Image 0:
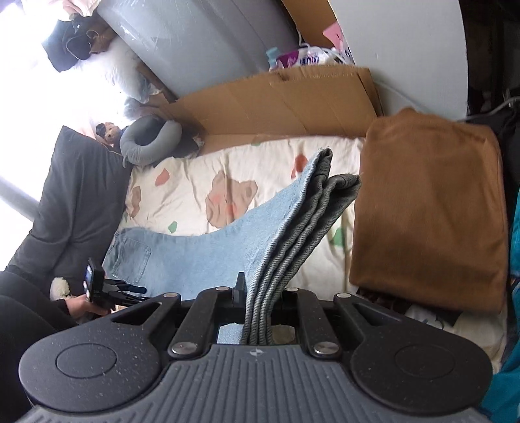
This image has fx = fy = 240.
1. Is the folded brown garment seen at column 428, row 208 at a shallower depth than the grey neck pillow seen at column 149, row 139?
Yes
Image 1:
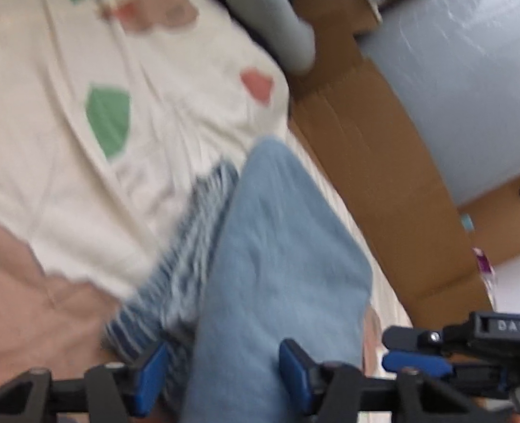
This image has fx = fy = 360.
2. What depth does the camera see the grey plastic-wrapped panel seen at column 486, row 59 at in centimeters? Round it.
Roughly 58 centimeters
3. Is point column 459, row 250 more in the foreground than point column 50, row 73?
No
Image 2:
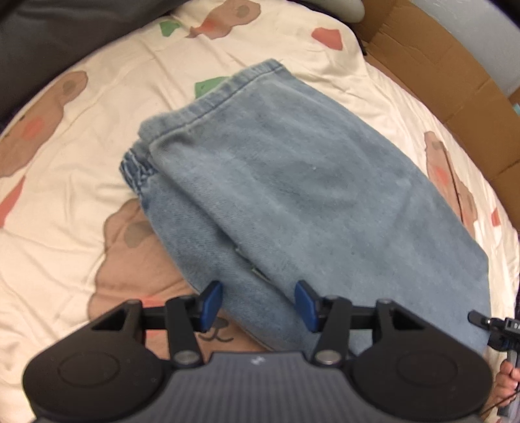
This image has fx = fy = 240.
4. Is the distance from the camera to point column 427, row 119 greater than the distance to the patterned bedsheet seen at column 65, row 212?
Yes
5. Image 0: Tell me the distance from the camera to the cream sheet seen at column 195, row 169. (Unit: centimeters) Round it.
Roughly 88 centimeters
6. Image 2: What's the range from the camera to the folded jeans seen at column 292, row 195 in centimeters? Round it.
Roughly 19 centimeters
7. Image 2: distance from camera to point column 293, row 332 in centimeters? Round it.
Roughly 16 centimeters
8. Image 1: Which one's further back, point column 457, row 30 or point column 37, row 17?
Point column 457, row 30
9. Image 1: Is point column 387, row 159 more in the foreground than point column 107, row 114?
No
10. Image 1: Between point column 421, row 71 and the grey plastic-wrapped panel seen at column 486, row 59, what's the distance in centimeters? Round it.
Roughly 16 centimeters
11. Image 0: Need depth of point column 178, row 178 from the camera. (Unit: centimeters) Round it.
Roughly 91 centimeters
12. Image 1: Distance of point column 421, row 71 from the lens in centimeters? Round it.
Roughly 66 centimeters
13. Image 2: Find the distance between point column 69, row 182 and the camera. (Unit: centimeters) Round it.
Roughly 18 centimeters
